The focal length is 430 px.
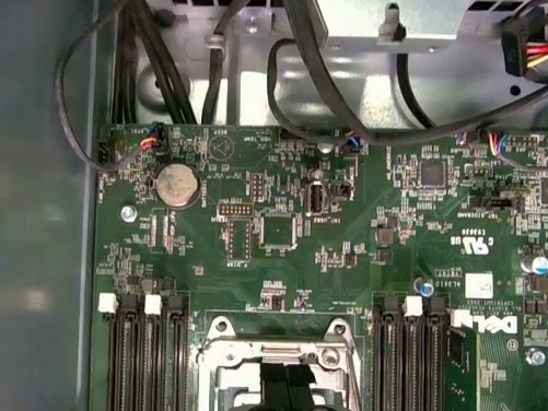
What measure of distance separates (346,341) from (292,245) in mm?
52

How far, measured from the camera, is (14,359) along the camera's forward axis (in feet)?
0.47

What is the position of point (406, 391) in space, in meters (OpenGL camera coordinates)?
(0.061, -0.087, -0.204)

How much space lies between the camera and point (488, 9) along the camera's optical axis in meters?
0.22

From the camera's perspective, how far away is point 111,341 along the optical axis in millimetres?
198

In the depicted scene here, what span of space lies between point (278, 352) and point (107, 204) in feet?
0.35

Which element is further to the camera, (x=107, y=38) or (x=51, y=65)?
(x=107, y=38)

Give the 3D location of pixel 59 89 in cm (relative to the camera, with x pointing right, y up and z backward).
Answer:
(-8.5, 4.6, -16.6)

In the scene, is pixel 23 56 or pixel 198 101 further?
pixel 198 101

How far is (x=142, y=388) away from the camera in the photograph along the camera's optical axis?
201 millimetres

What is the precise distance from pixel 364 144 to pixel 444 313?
85 millimetres

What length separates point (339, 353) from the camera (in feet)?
0.66

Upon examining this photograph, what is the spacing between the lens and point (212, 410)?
0.20m

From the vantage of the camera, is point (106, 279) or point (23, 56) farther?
point (106, 279)

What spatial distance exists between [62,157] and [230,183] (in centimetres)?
7.5

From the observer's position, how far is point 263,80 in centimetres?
22.5

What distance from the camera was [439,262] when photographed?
0.21 meters
